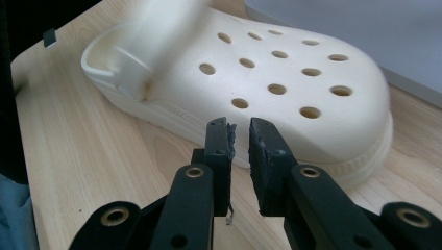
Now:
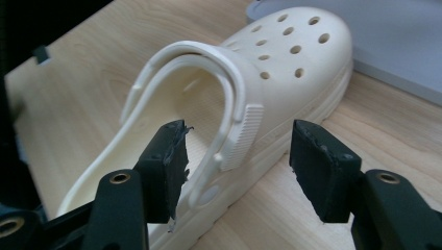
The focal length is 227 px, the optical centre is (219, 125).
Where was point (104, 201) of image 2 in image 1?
on the gripper
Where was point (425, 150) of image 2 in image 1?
[414, 156]
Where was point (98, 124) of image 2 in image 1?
[88, 106]
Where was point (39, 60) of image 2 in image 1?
[45, 44]
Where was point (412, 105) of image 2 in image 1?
[407, 106]
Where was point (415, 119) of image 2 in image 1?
[408, 121]
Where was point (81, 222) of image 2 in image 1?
on the gripper
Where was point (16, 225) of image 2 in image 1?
on the gripper
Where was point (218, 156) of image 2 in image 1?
moved
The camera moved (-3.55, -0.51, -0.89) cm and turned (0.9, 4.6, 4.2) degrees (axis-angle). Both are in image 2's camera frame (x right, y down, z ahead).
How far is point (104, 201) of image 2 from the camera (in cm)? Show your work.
Match in image 1: it moves with the camera, so can't triangulate
Estimated depth ≈ 6.0 cm
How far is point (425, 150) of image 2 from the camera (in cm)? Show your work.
Match in image 1: (414, 156)
Lens distortion: small
With the camera's turn undone = (414, 156) rotated by (-0.9, -4.6, -4.2) degrees = (386, 145)
Shift in x = 386 - 425 = -39 px
Pixels from centre = 386 - 219 = 167 px
Depth = (focal length · move right - pixels from centre · move ahead) / shift = (227 · (-3.55) - 167 · (-0.89)) / (-39) = (-805.85 - (-148.63)) / (-39) = -657.22 / (-39) = 16.9 cm
